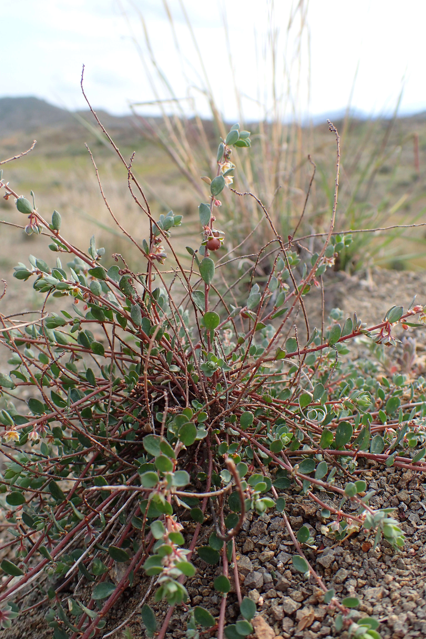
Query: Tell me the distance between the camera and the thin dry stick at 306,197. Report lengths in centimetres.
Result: 32.4 centimetres
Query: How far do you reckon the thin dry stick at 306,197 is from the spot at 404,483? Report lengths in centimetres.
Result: 18.1 centimetres
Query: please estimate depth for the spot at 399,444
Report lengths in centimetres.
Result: 35.4 centimetres
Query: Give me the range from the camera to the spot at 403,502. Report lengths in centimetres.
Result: 34.3 centimetres
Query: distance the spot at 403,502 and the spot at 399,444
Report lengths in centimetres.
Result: 3.3 centimetres
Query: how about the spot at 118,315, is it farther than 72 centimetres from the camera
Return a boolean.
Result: false
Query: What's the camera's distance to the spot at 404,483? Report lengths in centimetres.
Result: 35.5 centimetres
